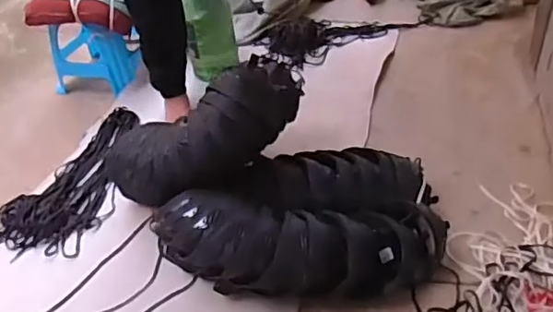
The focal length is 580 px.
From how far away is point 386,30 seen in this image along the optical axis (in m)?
2.101

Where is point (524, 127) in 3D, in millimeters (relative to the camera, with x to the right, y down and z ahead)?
(686, -78, 1591)

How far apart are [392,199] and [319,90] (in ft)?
2.073

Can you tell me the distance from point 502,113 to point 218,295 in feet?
3.225

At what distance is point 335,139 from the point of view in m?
1.569

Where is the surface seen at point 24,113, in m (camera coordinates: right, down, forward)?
(-0.856, -0.146, 1.957)

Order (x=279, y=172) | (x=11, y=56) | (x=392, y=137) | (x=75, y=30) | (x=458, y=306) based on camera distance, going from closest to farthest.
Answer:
(x=458, y=306), (x=279, y=172), (x=392, y=137), (x=75, y=30), (x=11, y=56)

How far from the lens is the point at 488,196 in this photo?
1355 millimetres

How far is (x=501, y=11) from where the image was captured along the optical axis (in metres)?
2.162

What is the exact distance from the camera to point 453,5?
2.150 meters

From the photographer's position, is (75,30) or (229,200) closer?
(229,200)

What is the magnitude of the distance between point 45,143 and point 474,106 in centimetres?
130.2

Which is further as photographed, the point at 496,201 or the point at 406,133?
the point at 406,133

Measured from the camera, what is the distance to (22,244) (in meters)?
1.361

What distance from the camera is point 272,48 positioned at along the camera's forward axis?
2.109 m

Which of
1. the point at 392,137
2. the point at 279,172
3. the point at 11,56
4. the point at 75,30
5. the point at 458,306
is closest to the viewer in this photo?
the point at 458,306

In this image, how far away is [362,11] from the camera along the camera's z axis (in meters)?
2.309

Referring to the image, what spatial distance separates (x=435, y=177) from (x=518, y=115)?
399 mm

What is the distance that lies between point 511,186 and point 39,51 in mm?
1980

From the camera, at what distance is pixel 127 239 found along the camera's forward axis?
1.350 meters

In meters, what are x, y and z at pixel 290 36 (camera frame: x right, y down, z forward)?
(0.050, -0.418, 2.017)

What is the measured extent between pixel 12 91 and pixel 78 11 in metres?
0.511

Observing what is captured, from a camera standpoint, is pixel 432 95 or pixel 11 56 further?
pixel 11 56
